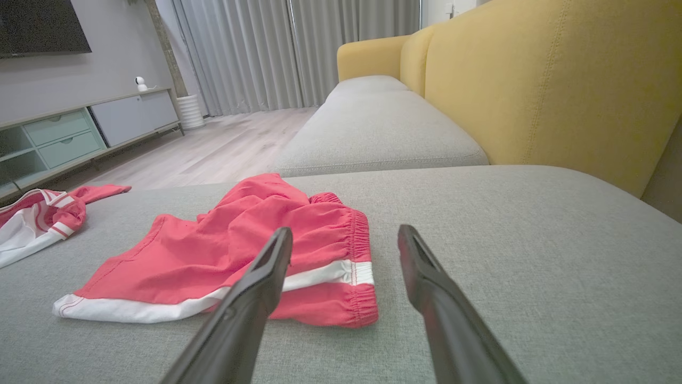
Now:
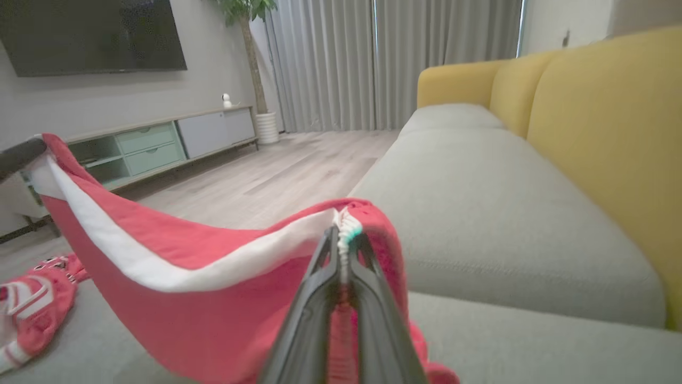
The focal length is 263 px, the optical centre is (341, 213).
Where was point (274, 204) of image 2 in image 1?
[215, 178]
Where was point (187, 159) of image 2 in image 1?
[108, 147]
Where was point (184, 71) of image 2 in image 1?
[88, 53]
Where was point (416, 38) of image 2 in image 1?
[331, 15]
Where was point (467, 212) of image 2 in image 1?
[373, 134]
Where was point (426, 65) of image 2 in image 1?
[343, 42]
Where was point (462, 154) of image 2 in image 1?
[373, 106]
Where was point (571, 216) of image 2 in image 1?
[437, 129]
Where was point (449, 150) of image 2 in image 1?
[363, 105]
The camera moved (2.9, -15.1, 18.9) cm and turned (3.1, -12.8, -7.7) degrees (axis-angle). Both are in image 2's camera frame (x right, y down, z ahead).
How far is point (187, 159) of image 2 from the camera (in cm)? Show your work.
In image 1: (108, 147)
Lens distortion: too large to triangulate
Depth by eye ≈ 218.8 cm
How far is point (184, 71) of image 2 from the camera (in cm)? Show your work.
In image 1: (88, 53)
Lens distortion: too large to triangulate
Depth by eye ≈ 244.3 cm
